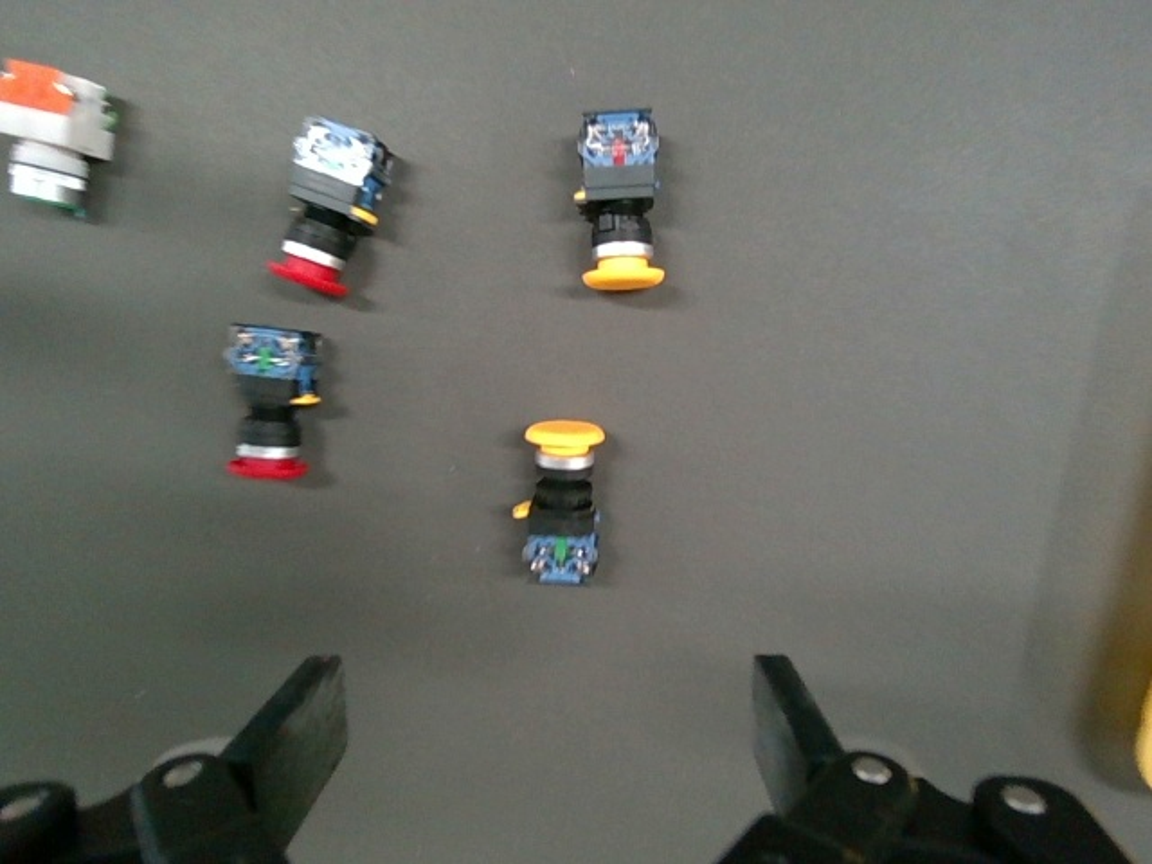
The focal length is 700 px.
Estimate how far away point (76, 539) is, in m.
0.387
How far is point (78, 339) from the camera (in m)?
0.370
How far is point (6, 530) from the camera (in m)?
0.389
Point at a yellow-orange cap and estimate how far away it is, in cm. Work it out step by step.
Position in the image: (558, 436)
Opposite edges: (526, 438), (603, 438)
Apparent size = 603 − 526 = 77 px
Physical size ≈ 3.8 cm
Depth = focal length × physical size ÷ apparent size = 700 × 3.8 ÷ 77 = 34.5 cm
